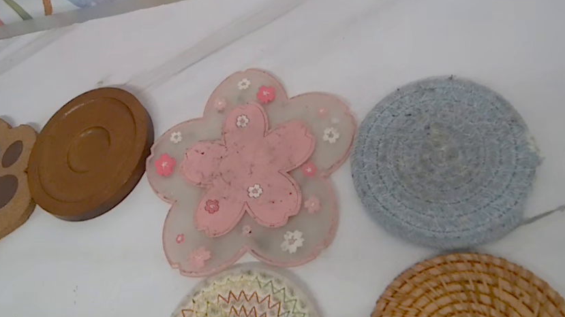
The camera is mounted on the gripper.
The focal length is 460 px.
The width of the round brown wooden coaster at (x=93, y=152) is 11 cm.
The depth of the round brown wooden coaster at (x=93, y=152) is 36 cm.
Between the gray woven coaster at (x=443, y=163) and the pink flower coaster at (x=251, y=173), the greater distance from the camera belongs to the pink flower coaster.
